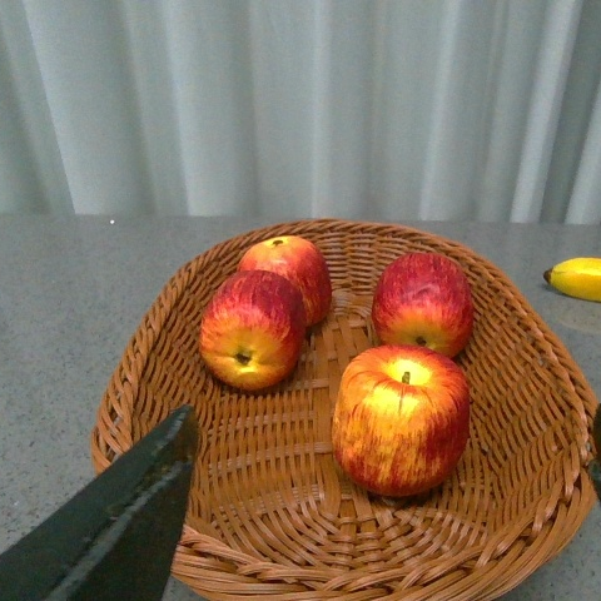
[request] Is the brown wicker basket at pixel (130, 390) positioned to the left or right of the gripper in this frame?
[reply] Left
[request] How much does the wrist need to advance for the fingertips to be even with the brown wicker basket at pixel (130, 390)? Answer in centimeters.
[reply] 11.1 centimeters
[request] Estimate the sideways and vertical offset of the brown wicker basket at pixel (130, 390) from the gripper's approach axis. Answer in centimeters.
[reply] Left 11.0 centimeters, down 8.5 centimeters
